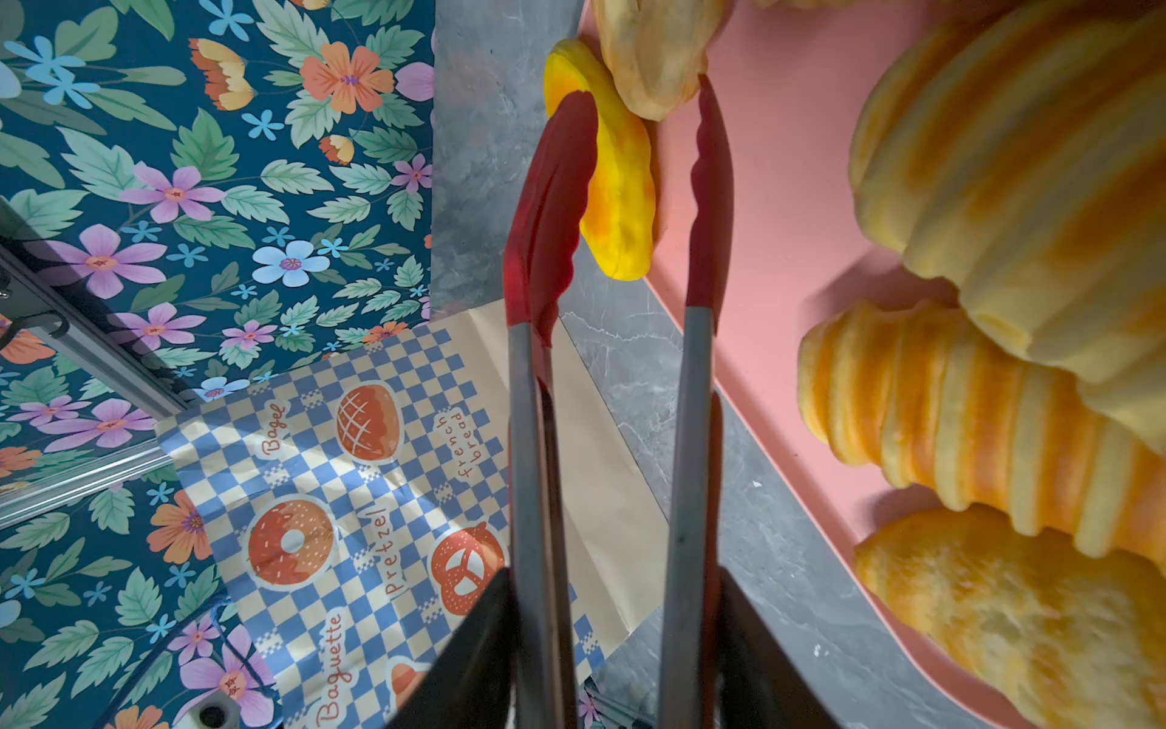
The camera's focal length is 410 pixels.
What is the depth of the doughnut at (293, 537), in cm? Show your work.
Real span ≈ 4.6 cm
Opposite edges: (270, 509), (311, 578)
Span in the image = √((311 - 270)² + (578 - 509)²) = 80 px
Depth = focal length × real span / span in the image = 410 × 4.6 / 80 = 23.6 cm
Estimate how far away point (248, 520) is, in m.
0.241
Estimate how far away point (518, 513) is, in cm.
8.4
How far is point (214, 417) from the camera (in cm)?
24.3
